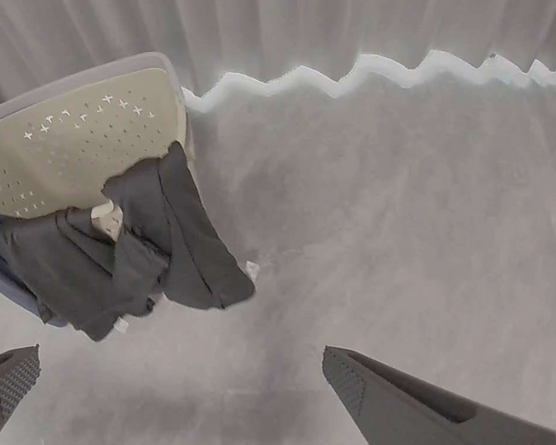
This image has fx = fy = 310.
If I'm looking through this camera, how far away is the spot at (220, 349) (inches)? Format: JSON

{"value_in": 21.1}

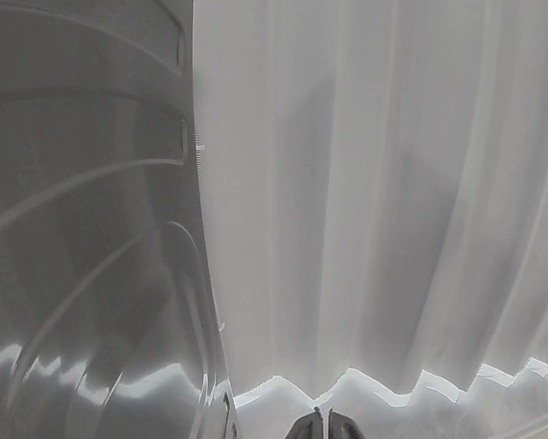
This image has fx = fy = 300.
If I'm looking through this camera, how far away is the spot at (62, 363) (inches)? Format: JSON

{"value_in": 4.7}

